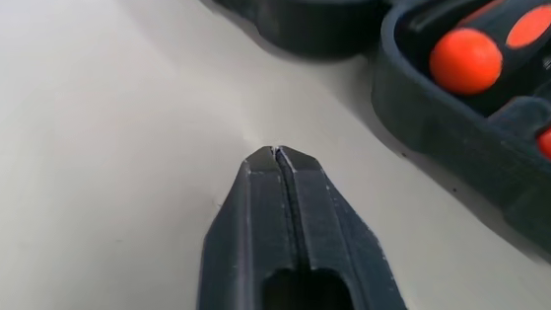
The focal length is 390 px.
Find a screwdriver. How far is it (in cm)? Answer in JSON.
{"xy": [507, 33], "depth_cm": 12.1}
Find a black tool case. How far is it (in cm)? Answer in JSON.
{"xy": [404, 6], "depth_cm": 12.6}
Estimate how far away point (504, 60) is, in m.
0.12
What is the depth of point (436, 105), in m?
0.10
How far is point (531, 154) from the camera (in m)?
0.09
